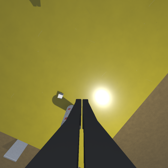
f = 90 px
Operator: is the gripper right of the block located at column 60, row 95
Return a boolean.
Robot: true
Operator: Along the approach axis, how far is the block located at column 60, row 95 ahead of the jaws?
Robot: 0.283 metres
